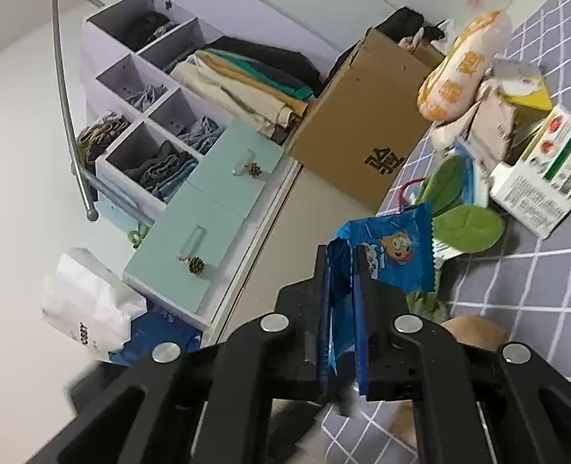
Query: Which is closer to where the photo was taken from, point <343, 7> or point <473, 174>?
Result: Point <473, 174>.
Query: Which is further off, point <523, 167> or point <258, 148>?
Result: Point <258, 148>.
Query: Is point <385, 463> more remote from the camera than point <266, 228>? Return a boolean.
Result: False
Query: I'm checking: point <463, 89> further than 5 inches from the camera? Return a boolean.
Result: True
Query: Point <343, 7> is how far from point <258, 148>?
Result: 31.1 inches.
